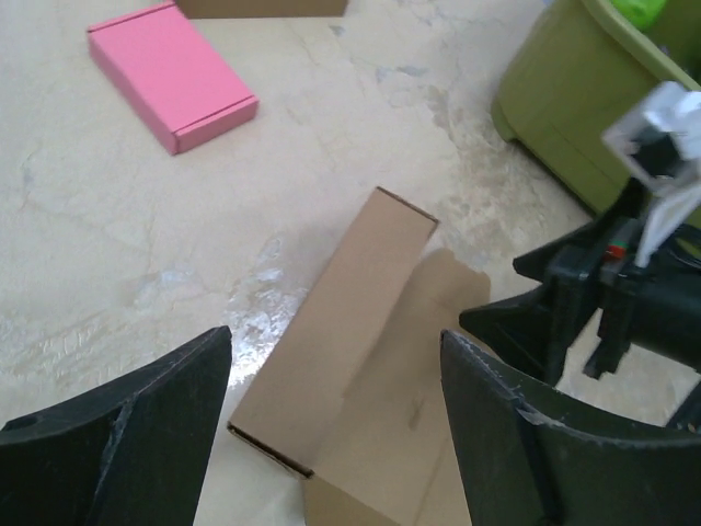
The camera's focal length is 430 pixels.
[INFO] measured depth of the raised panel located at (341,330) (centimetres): 25
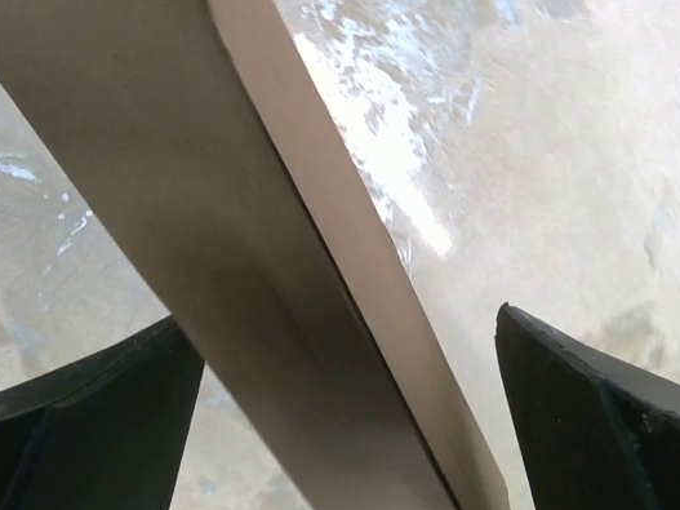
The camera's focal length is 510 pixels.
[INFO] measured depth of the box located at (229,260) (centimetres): 12
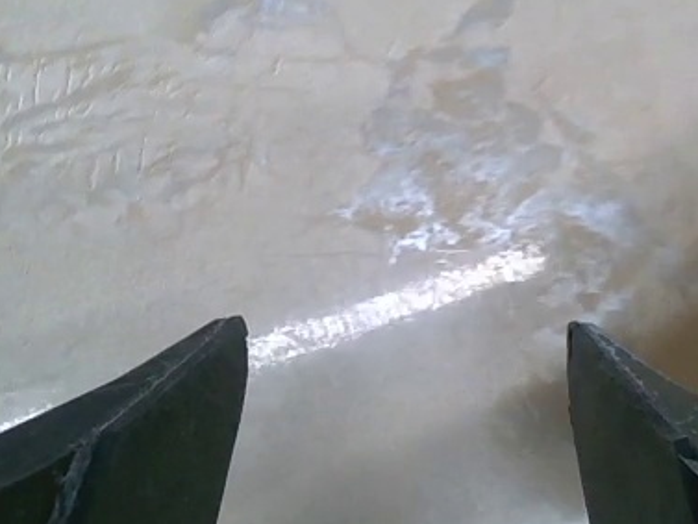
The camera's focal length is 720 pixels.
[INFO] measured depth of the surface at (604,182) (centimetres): 25
